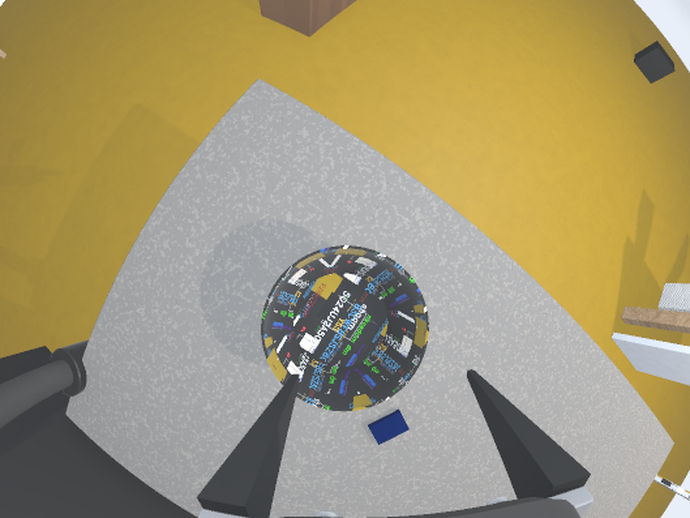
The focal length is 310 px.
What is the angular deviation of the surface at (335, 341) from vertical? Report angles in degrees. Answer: 90°.
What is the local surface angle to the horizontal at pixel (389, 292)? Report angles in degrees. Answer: 68°.
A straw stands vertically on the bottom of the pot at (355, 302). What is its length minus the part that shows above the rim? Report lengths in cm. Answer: 9 centimetres.
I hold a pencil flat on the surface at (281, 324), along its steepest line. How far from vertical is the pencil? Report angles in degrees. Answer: 19°.
